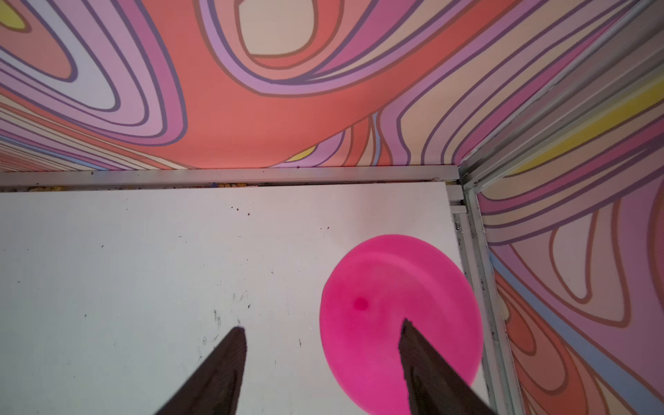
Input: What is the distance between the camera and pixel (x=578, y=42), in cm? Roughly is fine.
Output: Approx. 18 centimetres.
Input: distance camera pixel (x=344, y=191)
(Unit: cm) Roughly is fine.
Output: Approx. 32 centimetres.
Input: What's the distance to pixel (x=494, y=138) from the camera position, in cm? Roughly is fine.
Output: Approx. 28 centimetres.
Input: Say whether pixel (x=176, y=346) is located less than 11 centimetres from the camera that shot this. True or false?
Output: False.
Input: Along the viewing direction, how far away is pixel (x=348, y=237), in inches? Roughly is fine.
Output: Approx. 12 inches.
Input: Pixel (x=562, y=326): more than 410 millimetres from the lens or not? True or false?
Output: False.
